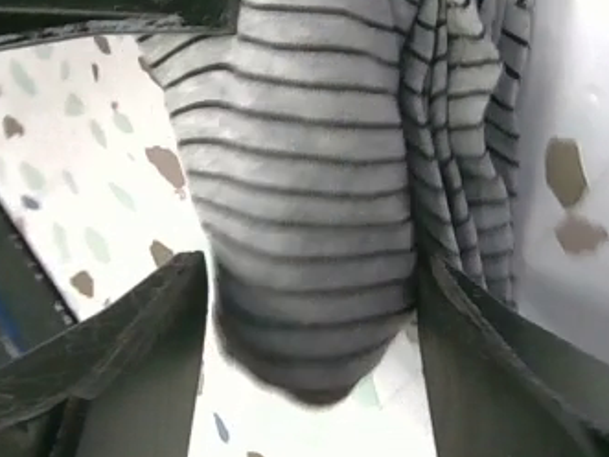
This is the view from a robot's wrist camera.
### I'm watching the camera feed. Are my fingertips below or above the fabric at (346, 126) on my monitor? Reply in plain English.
The fingertips appear below the fabric at (346, 126) in the picture.

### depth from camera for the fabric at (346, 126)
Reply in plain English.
The distance from the camera to the fabric at (346, 126) comes out to 12.6 cm.

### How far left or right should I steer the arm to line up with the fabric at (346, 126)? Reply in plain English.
Seen from the wrist camera, the fabric at (346, 126) is offset from the fingertips by 0.7 cm to the right.

